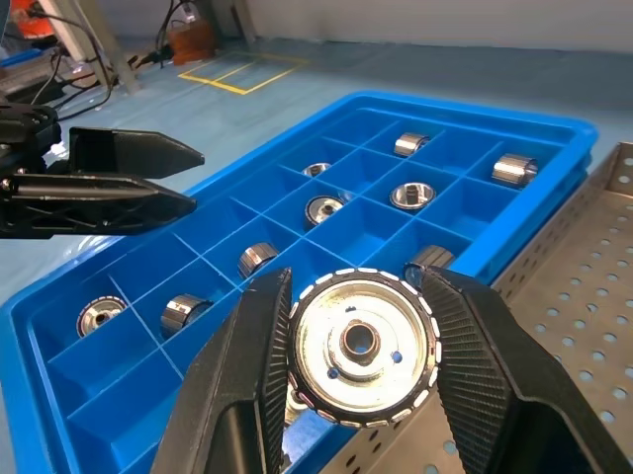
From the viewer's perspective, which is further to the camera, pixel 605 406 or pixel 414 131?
pixel 414 131

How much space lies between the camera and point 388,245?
0.830 feet

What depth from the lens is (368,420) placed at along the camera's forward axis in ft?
0.278

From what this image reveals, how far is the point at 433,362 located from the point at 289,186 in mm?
300

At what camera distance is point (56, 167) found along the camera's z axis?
0.645 feet

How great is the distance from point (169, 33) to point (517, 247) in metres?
0.987

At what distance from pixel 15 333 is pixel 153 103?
61.8cm

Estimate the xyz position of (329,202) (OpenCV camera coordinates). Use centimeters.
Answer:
(1.6, -2.5, 31.4)

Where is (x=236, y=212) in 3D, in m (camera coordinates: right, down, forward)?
(-0.066, -0.019, 0.350)

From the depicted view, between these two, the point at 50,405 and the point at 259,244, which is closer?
the point at 50,405

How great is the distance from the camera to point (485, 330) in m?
0.071

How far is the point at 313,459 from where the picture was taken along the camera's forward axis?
0.151 m

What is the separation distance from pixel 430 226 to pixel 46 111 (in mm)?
230

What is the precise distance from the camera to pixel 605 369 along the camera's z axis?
0.203 metres

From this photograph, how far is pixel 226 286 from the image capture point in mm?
279

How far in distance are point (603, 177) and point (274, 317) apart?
12.12 inches

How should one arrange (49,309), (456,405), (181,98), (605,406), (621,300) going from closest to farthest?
(456,405) → (605,406) → (621,300) → (49,309) → (181,98)

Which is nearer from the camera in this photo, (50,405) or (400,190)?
(50,405)

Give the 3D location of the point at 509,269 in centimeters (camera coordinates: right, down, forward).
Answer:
(11.2, 2.0, 21.8)

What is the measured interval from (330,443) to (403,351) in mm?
91

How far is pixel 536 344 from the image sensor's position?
0.069 metres

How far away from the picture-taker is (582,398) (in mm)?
60

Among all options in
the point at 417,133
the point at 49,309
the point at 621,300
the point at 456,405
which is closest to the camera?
the point at 456,405
